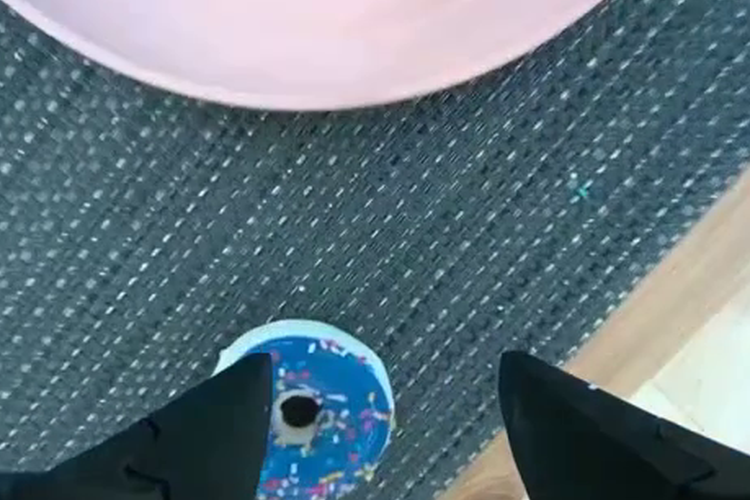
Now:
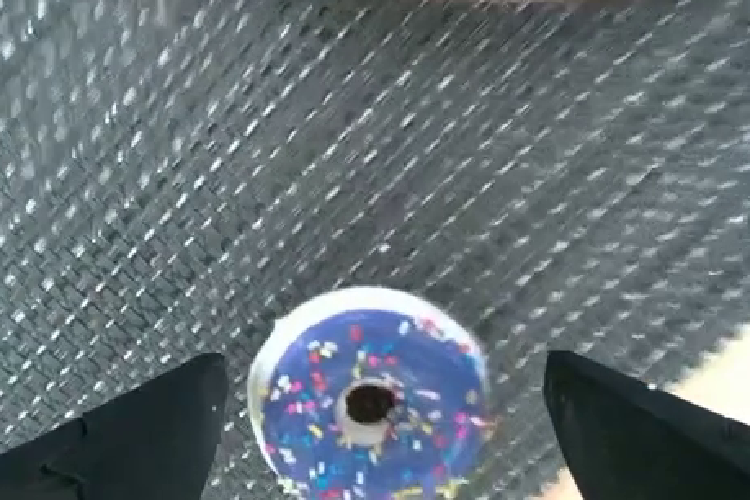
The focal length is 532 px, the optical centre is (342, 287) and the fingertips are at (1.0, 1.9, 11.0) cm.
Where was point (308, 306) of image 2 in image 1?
[243, 338]
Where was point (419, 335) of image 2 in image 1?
[323, 353]
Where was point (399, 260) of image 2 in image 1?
[315, 297]
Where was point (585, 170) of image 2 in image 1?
[452, 213]
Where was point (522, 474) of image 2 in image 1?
[439, 460]
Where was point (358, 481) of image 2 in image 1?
[293, 471]
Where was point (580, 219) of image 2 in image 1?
[453, 251]
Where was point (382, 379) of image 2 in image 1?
[303, 389]
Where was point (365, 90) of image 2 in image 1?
[273, 171]
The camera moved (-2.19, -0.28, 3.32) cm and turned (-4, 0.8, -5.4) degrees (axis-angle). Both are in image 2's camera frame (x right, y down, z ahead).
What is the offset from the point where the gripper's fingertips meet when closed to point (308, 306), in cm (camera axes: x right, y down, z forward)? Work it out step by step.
Same point in image 1: (243, 338)
Lens distortion: small
Without the rotation = (243, 338) rotated by (4, -0.8, 5.4) degrees = (233, 291)
Parallax in x = 233 - 308 = -75 px
Pixels from centre = 233 - 342 = -109 px
Depth = (focal length * move right - pixels from centre * move ahead) / parallax = (532 * (-2.19) - (-109) * 3.32) / (-75) = (-1165.08 - (-361.88)) / (-75) = -803.2 / (-75) = 10.7 cm
Right of the camera = (x - centre x) * depth / focal length = (308 - 342) * 10.7 / 532 = -0.7 cm
Down from the camera = (y - centre y) * depth / focal length = (306 - 287) * 10.7 / 532 = 0.4 cm
From the fingertips = (right, down, depth) - fingertips = (-0.7, 0.4, 10.7) - (1.0, 1.9, 11.0) = (-1.7, -1.5, -0.3) cm
Between the fingers? maybe
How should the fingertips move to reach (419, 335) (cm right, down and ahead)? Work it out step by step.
Same point in image 1: (323, 353)
Lens distortion: small
Without the rotation = (323, 353) rotated by (4, -0.8, 5.4) degrees = (311, 313)
Parallax in x = 311 - 419 = -108 px
Pixels from centre = 311 - 342 = -31 px
Depth = (focal length * move right - pixels from centre * move ahead) / parallax = (532 * (-2.19) - (-31) * 3.32) / (-108) = (-1165.08 - (-102.92)) / (-108) = -1062.16 / (-108) = 9.8 cm
Right of the camera = (x - centre x) * depth / focal length = (419 - 342) * 9.8 / 532 = 1.4 cm
Down from the camera = (y - centre y) * depth / focal length = (335 - 287) * 9.8 / 532 = 0.9 cm
From the fingertips = (right, down, depth) - fingertips = (1.4, 0.9, 9.8) - (1.0, 1.9, 11.0) = (0.4, -1.0, -1.2) cm
Between the fingers? maybe
